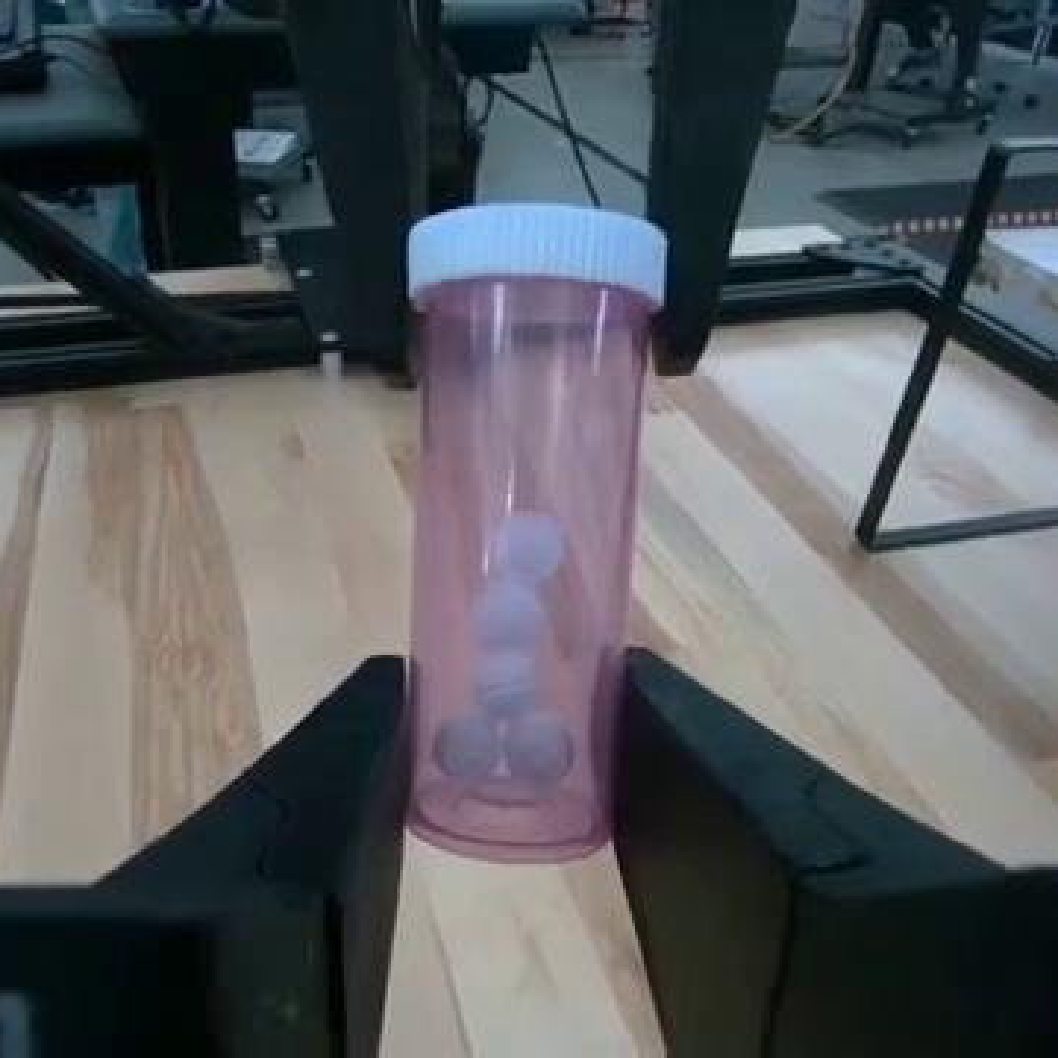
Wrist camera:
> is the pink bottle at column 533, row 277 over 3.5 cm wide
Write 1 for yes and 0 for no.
0
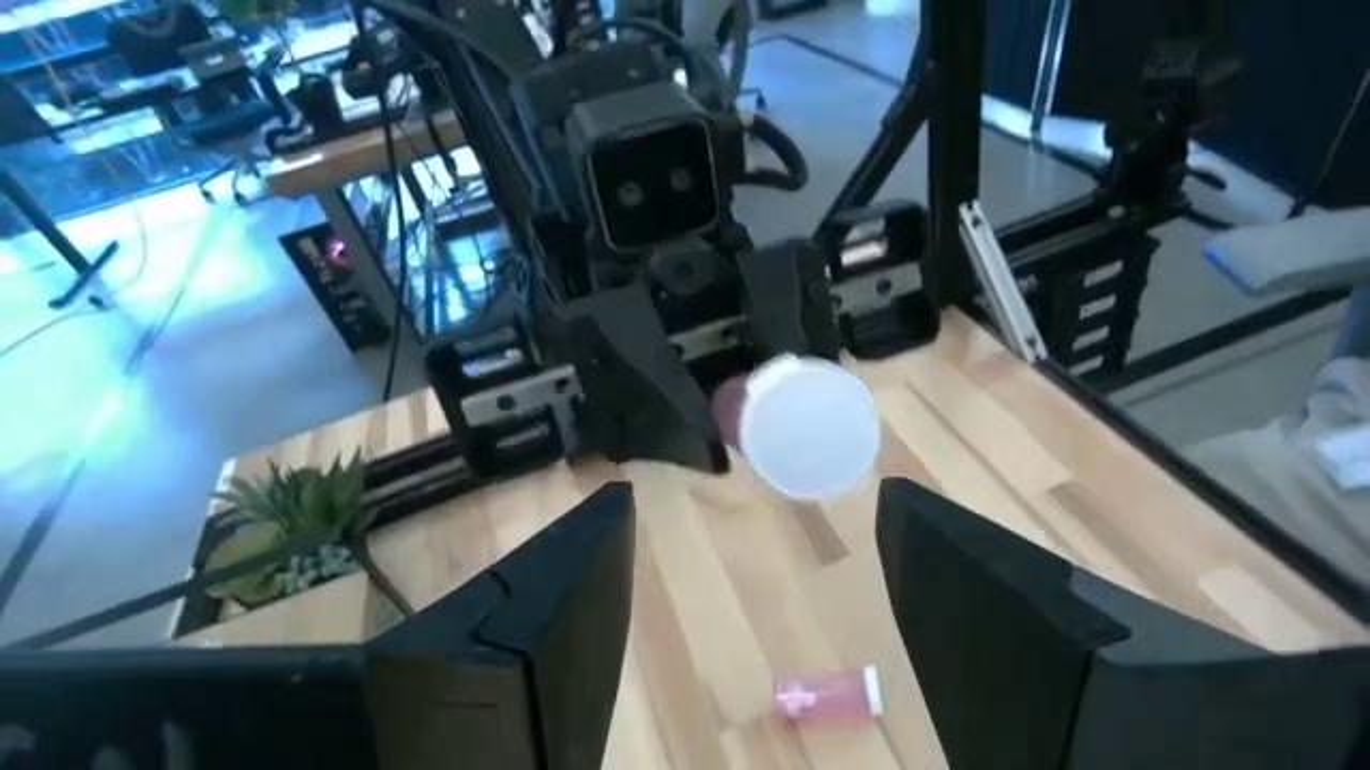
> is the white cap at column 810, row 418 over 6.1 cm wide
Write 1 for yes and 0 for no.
0
